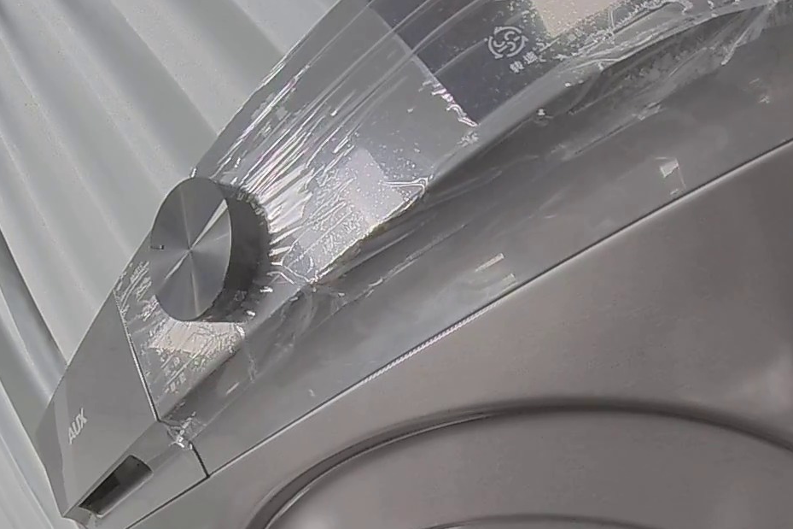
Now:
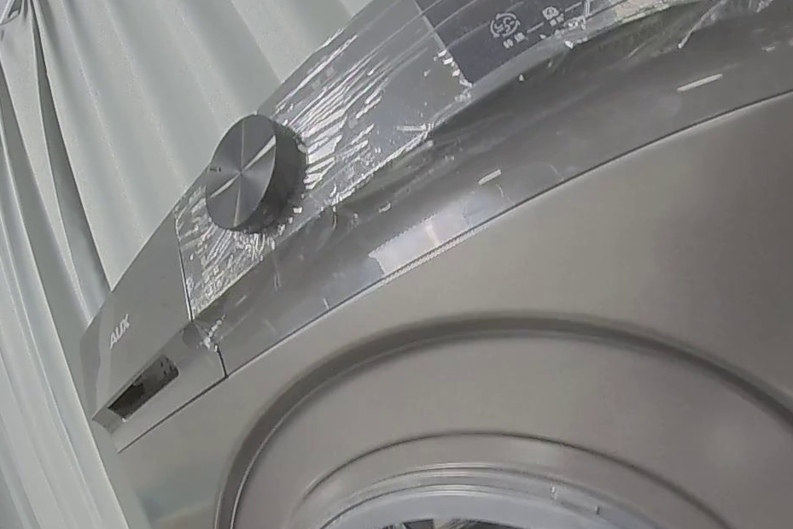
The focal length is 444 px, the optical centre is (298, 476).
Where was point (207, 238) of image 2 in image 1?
[161, 325]
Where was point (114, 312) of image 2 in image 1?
[68, 406]
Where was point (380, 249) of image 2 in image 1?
[373, 335]
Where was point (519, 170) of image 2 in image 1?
[538, 231]
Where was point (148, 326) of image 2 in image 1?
[107, 423]
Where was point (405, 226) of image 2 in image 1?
[401, 306]
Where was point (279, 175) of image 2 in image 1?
[239, 251]
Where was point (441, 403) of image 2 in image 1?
[458, 491]
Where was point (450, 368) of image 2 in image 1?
[465, 455]
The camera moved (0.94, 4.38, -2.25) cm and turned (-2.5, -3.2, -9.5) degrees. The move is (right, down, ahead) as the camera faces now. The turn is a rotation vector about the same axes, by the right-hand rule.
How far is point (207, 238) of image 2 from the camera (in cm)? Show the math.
Same point in image 1: (161, 325)
Lens distortion: too large to triangulate
Depth ≈ 23.8 cm
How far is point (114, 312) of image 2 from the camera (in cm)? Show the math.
Same point in image 1: (68, 406)
Lens distortion: too large to triangulate
Depth ≈ 34.0 cm
